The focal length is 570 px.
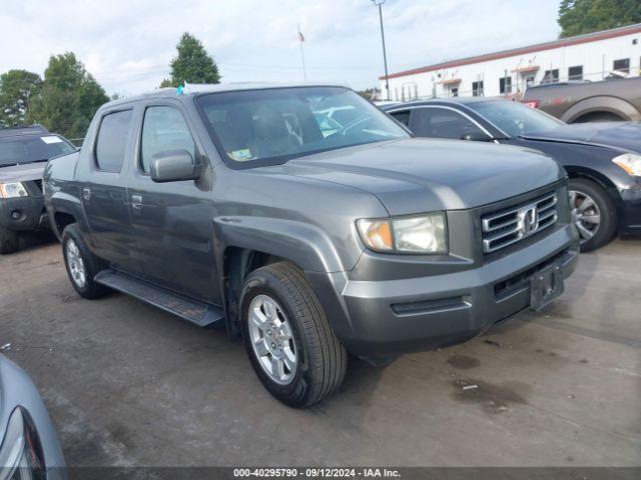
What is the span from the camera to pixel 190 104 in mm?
3732

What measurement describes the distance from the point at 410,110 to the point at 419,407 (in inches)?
180

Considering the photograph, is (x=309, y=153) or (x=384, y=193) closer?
(x=384, y=193)

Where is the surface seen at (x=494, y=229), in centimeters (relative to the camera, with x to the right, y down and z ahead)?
(86, -5, 283)

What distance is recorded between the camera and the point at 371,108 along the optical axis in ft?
15.1

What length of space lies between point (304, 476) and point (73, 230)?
392 cm

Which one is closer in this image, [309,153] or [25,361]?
[309,153]

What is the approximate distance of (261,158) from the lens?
353cm

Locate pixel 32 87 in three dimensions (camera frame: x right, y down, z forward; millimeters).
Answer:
(-34061, -18067, 67812)

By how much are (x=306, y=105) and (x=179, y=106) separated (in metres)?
0.89

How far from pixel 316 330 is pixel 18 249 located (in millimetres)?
7347

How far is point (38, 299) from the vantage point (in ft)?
19.6

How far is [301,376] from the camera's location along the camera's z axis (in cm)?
300

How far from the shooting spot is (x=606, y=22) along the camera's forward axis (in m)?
73.2

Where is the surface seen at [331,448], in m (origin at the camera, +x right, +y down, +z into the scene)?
(0.05, 1.03, 2.82)

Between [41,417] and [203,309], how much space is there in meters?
1.84

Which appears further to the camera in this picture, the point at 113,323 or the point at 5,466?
the point at 113,323

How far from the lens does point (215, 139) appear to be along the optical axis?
3.56 meters

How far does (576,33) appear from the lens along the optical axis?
255 feet

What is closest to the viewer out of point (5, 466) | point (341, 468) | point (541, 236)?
point (5, 466)

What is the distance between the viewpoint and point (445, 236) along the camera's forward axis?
2.71 meters

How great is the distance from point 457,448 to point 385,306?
0.77 meters

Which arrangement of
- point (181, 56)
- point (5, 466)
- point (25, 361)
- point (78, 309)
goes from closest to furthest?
point (5, 466)
point (25, 361)
point (78, 309)
point (181, 56)
